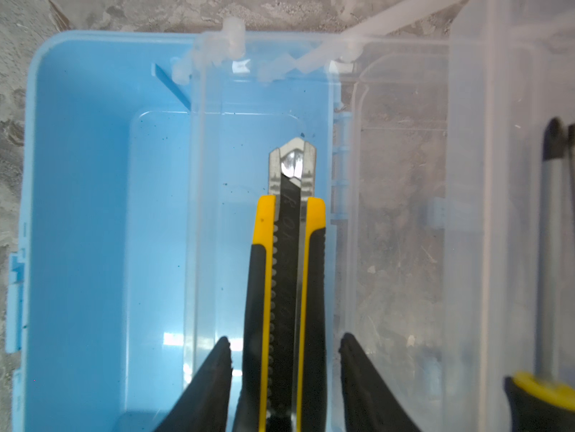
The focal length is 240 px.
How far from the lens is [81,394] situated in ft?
0.479

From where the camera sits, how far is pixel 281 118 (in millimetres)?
187

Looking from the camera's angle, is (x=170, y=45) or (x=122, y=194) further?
(x=122, y=194)

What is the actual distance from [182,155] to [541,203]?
201 mm

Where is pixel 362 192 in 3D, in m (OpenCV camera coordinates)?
(0.057, -0.017, 0.188)

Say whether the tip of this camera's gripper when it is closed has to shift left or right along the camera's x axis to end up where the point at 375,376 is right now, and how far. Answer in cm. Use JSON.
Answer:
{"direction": "right", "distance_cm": 3.0}

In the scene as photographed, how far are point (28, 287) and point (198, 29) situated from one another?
0.642ft

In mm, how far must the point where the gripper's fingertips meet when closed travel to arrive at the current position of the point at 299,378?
17

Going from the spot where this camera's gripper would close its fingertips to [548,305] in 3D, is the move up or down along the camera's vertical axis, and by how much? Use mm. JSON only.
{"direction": "up", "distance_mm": 24}

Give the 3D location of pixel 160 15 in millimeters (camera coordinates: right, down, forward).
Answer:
(-103, -151, 188)

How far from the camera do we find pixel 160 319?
0.186 m

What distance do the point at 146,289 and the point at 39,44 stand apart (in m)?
0.208

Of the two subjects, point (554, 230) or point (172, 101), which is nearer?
point (554, 230)

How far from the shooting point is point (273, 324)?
3.31 inches

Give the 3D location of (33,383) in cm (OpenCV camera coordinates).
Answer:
(-12.8, 7.9, 11.8)

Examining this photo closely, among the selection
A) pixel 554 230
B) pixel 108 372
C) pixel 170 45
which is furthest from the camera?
pixel 108 372

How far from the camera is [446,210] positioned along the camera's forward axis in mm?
188

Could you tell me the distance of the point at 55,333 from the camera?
0.422 ft

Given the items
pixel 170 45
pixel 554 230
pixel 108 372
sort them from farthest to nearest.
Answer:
pixel 108 372
pixel 170 45
pixel 554 230

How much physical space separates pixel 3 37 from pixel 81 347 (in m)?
0.244

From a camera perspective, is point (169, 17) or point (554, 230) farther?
point (169, 17)

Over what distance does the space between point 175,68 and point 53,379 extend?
17.1 cm

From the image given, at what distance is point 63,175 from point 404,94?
9.18 inches

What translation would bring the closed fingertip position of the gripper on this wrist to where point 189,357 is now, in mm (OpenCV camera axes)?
(-71, 52, 88)

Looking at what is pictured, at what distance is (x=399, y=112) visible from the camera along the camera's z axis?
0.616 ft

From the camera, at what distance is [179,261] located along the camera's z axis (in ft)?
0.614

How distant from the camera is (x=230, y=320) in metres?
0.187
